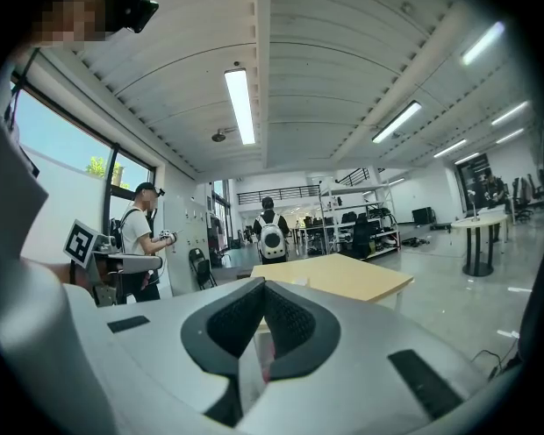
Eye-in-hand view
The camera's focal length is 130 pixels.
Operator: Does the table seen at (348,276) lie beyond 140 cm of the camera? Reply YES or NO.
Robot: NO
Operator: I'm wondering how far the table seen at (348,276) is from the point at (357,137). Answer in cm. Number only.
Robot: 271
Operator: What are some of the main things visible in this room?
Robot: People, tables, shelves, chairs, windows and ceiling lights
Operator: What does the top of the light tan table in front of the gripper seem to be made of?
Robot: It seems to be made of wood or a wood-look board.
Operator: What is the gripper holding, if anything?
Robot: The gripper doesn't appear to be holding anything.
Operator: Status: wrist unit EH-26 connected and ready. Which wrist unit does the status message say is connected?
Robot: The status message says wrist unit EH-26 is connected.
